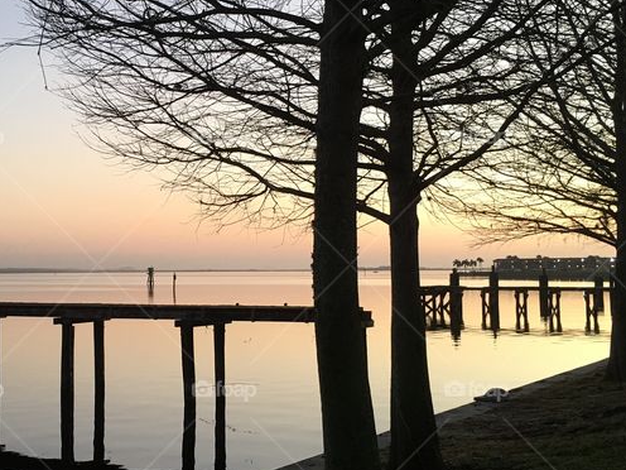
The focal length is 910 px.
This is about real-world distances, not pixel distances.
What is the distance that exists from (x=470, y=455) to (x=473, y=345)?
36289 millimetres

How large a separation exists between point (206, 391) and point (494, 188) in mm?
15691

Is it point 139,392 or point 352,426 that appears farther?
point 139,392

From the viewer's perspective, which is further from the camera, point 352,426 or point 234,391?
point 234,391

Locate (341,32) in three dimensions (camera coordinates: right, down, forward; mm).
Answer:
(204, -1502, 6793)

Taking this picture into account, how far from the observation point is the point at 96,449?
20.9m

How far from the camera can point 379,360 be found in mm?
40296

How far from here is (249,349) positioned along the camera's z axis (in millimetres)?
46625

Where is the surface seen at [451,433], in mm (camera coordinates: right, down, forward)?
(2384, 3484, 16477)

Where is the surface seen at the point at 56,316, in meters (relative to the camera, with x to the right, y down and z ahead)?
(-7.23, 2.31, 25.05)

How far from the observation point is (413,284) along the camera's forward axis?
1092 cm

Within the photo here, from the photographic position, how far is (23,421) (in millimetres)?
24972

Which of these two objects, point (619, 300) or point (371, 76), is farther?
point (619, 300)

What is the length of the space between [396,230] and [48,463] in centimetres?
1212

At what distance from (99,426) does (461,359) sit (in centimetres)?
2257

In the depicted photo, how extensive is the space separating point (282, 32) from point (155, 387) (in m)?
25.1

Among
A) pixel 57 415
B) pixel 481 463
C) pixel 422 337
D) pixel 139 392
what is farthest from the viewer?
pixel 139 392

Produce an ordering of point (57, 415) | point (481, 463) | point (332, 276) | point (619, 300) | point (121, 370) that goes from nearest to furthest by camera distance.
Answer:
point (332, 276)
point (481, 463)
point (619, 300)
point (57, 415)
point (121, 370)

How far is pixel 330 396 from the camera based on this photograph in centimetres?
688

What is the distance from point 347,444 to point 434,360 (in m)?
34.7

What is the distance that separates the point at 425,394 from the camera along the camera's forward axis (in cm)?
1111

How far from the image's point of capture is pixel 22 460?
64.9 feet

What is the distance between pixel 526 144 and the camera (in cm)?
1660
